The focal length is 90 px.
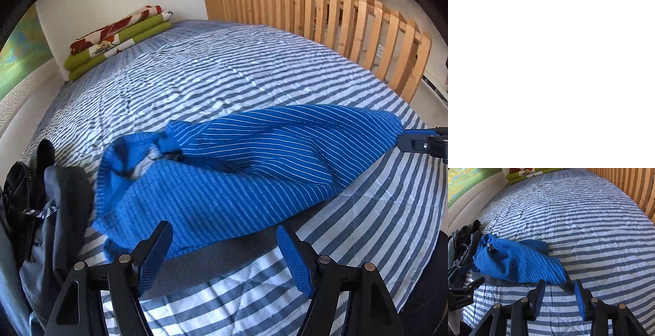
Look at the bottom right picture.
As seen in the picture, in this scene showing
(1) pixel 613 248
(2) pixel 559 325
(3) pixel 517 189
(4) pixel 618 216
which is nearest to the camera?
(2) pixel 559 325

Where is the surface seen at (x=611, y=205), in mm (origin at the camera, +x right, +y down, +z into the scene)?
(215, -176, 265)

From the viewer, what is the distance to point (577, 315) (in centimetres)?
13.6

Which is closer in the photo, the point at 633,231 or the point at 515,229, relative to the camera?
the point at 633,231

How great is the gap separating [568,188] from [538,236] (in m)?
0.35

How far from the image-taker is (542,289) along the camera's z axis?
0.328ft

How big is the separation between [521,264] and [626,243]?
25.1 cm

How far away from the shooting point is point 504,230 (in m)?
0.34

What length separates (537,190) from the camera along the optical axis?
499mm

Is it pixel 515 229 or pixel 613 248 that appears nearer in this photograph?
pixel 613 248

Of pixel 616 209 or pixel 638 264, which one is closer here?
pixel 638 264

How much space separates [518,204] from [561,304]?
491 millimetres

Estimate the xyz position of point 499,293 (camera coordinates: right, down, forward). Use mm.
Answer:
(-136, 104, 201)

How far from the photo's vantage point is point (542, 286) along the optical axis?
0.330 feet

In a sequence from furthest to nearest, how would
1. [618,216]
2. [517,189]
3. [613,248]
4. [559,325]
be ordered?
1. [517,189]
2. [618,216]
3. [613,248]
4. [559,325]

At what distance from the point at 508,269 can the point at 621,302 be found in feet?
0.78

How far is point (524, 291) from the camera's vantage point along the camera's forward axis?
189 mm

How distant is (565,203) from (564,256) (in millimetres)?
227

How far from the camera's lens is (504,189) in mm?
1034

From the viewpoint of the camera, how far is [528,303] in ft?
0.24

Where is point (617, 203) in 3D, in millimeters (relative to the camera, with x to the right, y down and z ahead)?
(252, -201, 268)

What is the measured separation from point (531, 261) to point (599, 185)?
0.55 metres

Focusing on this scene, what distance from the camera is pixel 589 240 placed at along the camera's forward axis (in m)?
0.21
